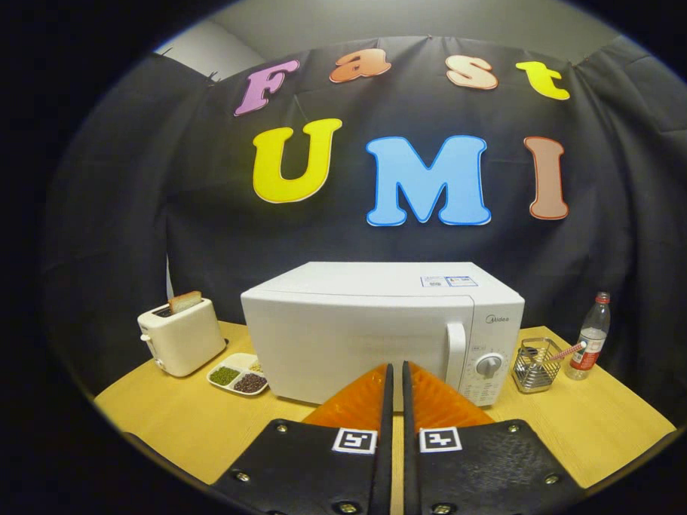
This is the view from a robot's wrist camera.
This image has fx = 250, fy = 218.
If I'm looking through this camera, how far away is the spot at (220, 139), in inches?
It's about 32 in away.

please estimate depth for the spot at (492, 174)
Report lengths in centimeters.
Its depth is about 57 cm.

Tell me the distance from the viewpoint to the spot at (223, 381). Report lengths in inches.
It's 17 in away.

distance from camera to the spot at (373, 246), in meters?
Approximately 0.71 m.

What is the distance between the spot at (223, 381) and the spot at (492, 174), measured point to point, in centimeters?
Looks like 91 cm.

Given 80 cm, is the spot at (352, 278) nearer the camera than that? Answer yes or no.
Yes

